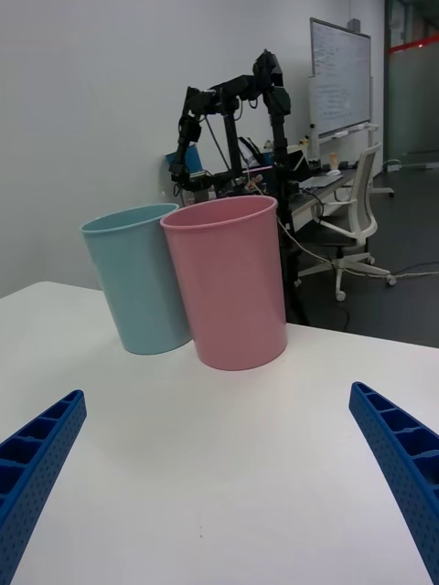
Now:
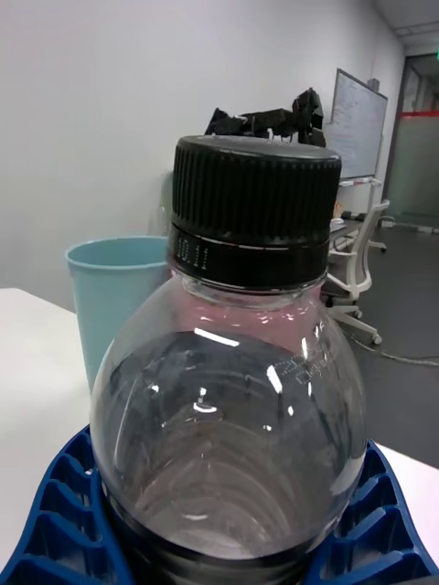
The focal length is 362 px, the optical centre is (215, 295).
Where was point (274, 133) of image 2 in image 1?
[242, 99]
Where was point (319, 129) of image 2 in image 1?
[281, 86]
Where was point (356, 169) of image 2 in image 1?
[349, 117]
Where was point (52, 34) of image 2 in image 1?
[30, 49]
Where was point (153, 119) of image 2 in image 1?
[137, 109]
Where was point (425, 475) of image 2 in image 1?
[388, 347]
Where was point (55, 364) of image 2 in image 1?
[90, 327]
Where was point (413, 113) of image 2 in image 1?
[404, 46]
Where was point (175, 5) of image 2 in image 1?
out of view
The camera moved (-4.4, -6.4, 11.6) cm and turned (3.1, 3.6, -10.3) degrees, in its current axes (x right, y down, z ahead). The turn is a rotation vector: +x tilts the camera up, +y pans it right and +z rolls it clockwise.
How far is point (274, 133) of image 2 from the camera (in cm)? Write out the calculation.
Same point in image 1: (242, 99)
Lens distortion: small
Without the rotation = (242, 99) rotated by (-3.1, -3.6, 10.3) degrees = (251, 130)
Disparity in x = 251 − 274 = -23 px
Pixels from centre = 251 − 215 = 36 px
Depth = (focal length × move right − pixels from centre × move ahead) ÷ disparity = (362 × (-4.4) − 36 × 11.6) ÷ (-23) = (-1592.8 − 417.6) ÷ (-23) = -2010.4 ÷ (-23) = 87.4 cm
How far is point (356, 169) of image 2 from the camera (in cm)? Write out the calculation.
Same point in image 1: (349, 117)
Lens distortion: small
Without the rotation = (349, 117) rotated by (-3.1, -3.6, 10.3) degrees = (347, 168)
Disparity in x = 347 − 356 = -9 px, too small to triangulate
Depth ≈ 383.3 cm
